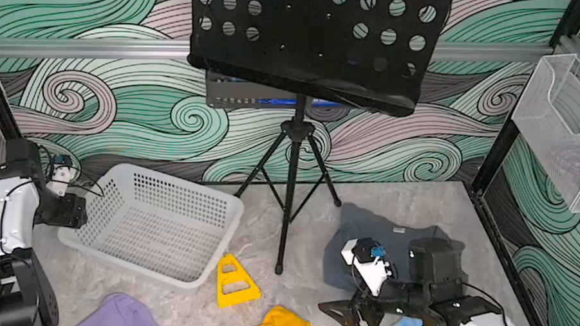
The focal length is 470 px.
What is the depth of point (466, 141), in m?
1.181
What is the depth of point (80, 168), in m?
1.244
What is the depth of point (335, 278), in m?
1.035
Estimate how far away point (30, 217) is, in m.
0.727
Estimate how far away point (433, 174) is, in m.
1.266
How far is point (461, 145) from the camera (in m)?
1.200
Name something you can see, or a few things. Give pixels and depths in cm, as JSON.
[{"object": "yellow plastic triangular block", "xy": [235, 287], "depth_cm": 102.6}]
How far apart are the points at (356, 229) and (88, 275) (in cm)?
62.4
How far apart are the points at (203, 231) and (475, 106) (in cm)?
71.0
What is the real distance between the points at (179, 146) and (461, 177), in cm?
75.9
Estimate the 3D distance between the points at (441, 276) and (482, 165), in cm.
69.9
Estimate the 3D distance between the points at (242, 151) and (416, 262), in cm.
61.8
